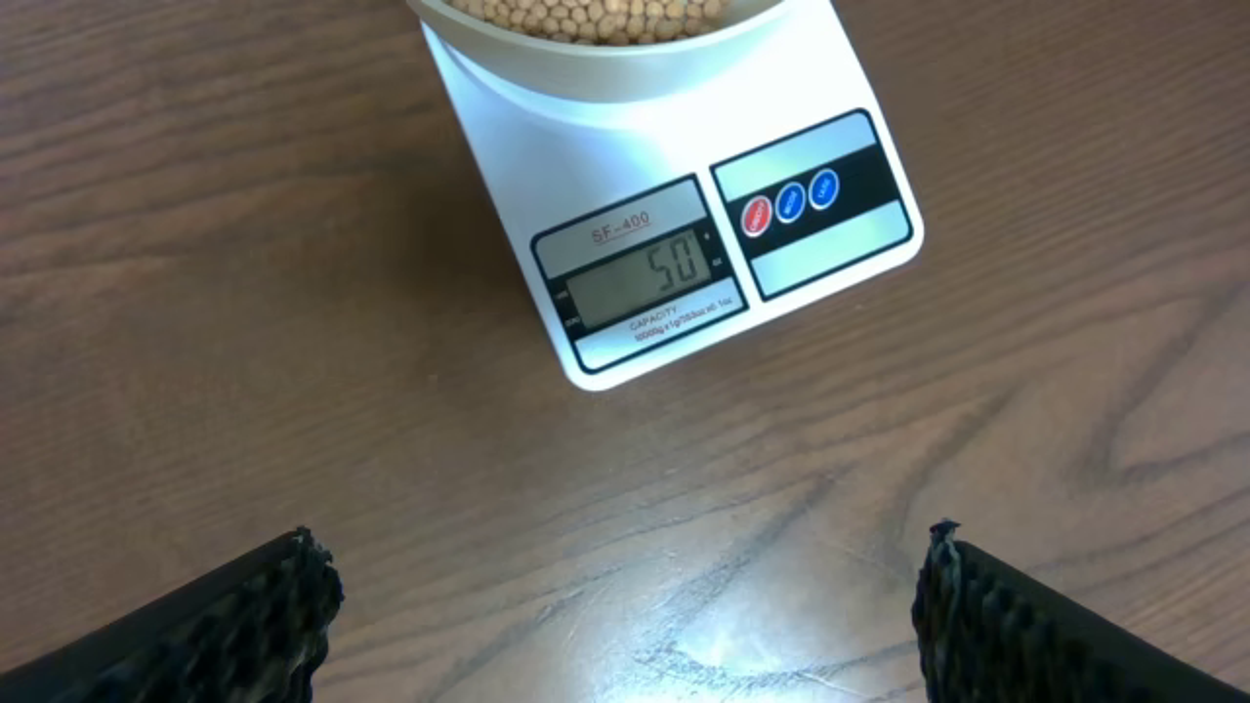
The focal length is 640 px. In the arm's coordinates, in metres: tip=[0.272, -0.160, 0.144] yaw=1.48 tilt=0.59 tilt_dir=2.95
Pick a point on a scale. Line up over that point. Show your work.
Scale: at (709, 204)
Going straight down, the gripper lands at: (598, 491)
Error right in the picture: about 0.039 m
Error up in the picture: about 0.107 m
Picture right, in the arm's axes = (cos(yaw), sin(yaw)) = (cos(1.48), sin(1.48)) = (0.091, 0.996)
Picture up, in the arm's axes = (-sin(yaw), cos(yaw)) = (-0.996, 0.091)
Move = error right * picture right + error up * picture up = 0.039 * (0.091, 0.996) + 0.107 * (-0.996, 0.091) = (-0.103, 0.049) m
Goal = tip + move = (0.272, -0.160) + (-0.103, 0.049) = (0.169, -0.111) m
Distance to move = sqrt((-0.103)^2 + 0.049^2) = 0.114 m
Already lined up (within 0.02 m)? 0.114 >= 0.02, so no
